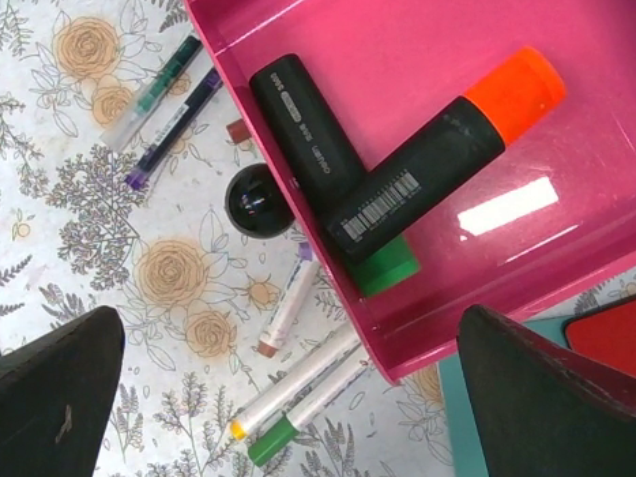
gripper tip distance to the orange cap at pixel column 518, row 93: 13cm
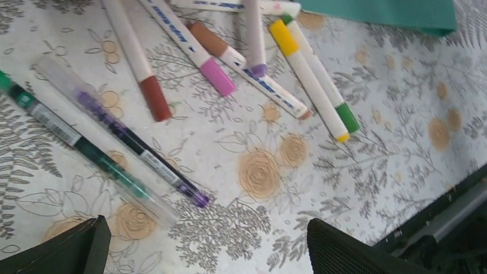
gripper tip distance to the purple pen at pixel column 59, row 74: 14cm
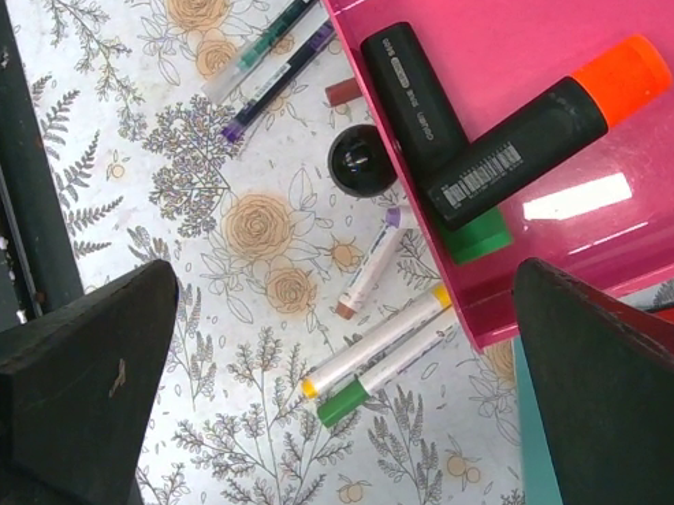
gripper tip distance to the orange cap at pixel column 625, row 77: 15cm
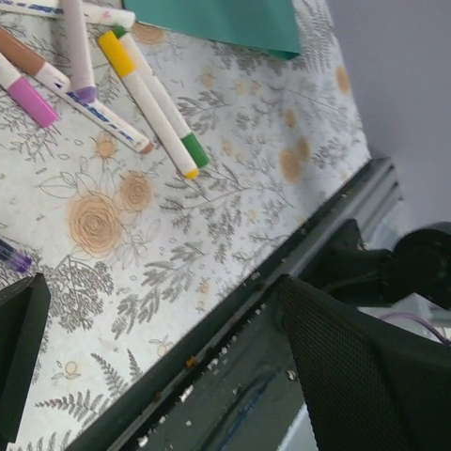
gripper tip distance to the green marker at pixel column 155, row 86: 20cm
